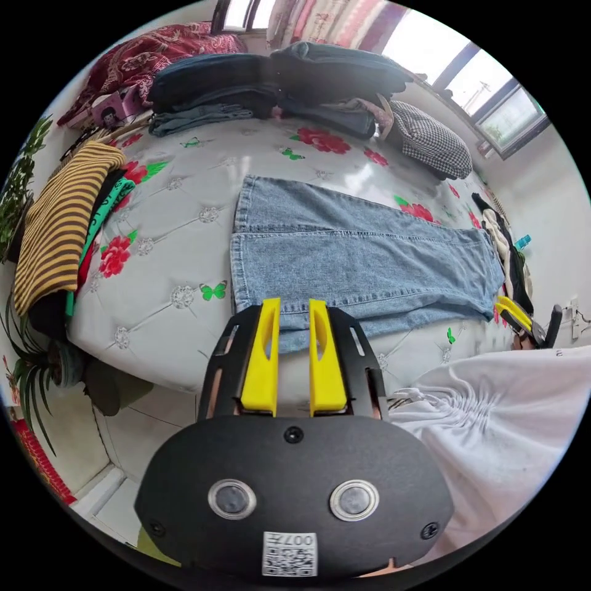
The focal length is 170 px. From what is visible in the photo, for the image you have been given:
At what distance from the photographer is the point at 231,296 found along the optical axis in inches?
8.68

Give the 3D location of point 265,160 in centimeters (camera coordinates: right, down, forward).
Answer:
(-6.5, -28.9, 28.5)

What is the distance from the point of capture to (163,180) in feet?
0.756

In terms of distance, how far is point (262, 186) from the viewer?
26.3 cm

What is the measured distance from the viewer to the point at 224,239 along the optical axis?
9.29 inches

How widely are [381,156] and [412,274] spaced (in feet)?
1.334

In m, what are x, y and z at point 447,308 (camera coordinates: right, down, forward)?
(0.332, 0.016, 0.297)

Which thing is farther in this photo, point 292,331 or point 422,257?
point 422,257

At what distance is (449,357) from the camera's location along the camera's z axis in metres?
0.277

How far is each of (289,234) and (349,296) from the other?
5.18 inches

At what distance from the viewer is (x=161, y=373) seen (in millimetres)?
184

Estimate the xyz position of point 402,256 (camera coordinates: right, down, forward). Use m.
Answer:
(0.200, -0.086, 0.288)

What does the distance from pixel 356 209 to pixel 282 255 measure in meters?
0.183

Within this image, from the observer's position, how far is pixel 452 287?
31.2 cm

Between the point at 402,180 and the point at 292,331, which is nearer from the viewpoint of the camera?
the point at 292,331

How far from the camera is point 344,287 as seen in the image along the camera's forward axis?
0.838 ft

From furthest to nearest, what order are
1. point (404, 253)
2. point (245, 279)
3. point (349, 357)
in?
point (404, 253)
point (245, 279)
point (349, 357)

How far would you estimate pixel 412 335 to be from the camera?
0.868 ft

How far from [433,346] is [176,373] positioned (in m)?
0.438

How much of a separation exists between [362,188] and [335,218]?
0.451 feet

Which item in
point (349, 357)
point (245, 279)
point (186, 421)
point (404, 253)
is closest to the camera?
point (349, 357)

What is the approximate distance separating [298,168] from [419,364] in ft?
1.465

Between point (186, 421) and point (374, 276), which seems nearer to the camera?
point (374, 276)
